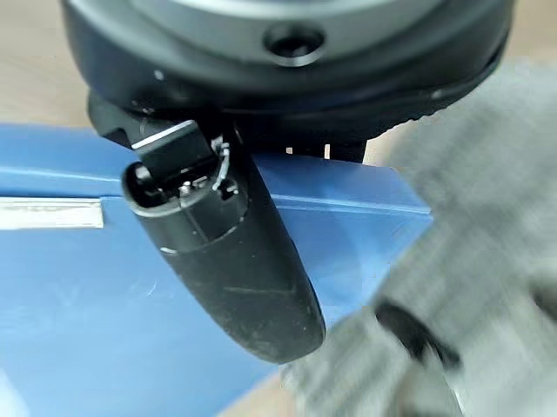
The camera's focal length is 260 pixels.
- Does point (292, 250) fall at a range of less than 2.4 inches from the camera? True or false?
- false
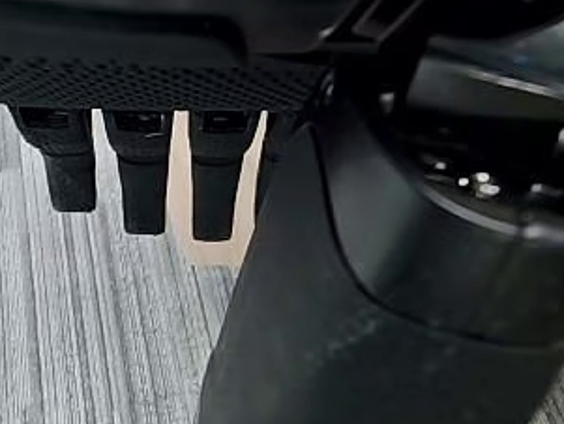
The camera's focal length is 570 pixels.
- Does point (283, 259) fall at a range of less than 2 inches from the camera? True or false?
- false
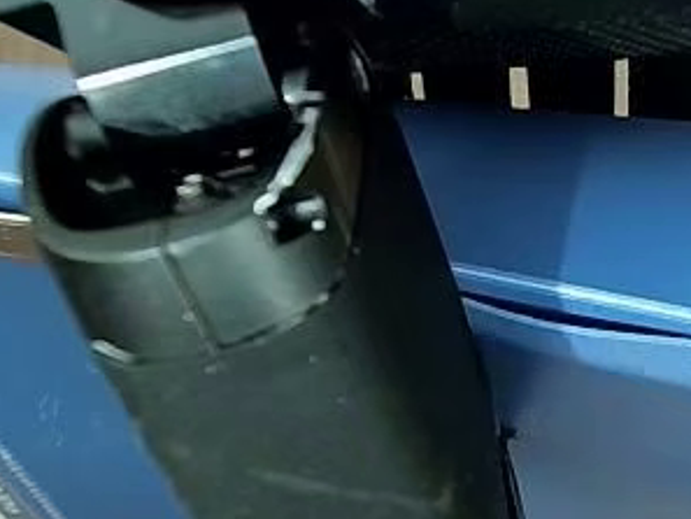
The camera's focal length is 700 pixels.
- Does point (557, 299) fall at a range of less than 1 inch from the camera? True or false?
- false
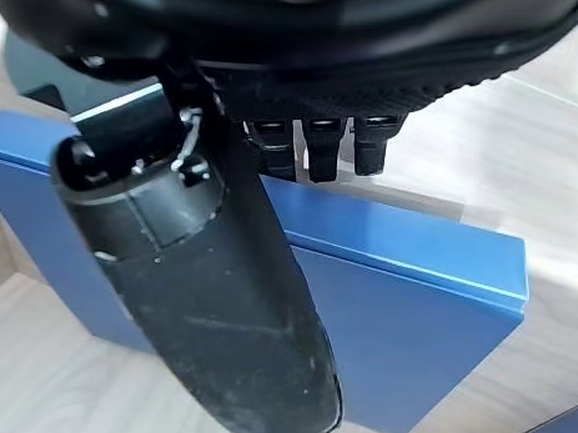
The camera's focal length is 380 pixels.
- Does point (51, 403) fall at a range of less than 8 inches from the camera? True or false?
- false
